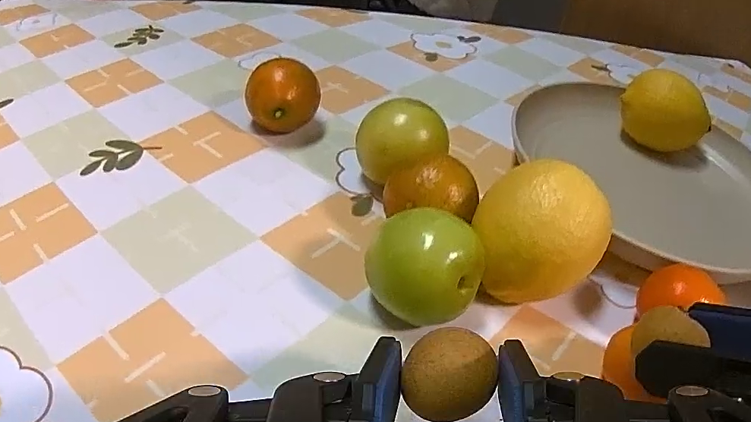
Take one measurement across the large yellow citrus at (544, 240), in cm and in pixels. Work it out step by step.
True size ≈ 5.7 cm
Edges: (530, 161), (555, 295)
Apparent size = sqrt((555 - 530)^2 + (295 - 161)^2) = 136 px
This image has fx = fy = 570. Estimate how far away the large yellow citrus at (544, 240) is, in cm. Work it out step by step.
Depth = focal length * true size / apparent size = 570 * 5.7 / 136 = 23.9 cm
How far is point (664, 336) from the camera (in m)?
0.17
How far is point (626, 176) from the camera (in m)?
0.34
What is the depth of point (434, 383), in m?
0.14
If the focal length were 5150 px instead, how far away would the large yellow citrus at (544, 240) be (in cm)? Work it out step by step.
Depth = focal length * true size / apparent size = 5150 * 5.7 / 136 = 215.8 cm
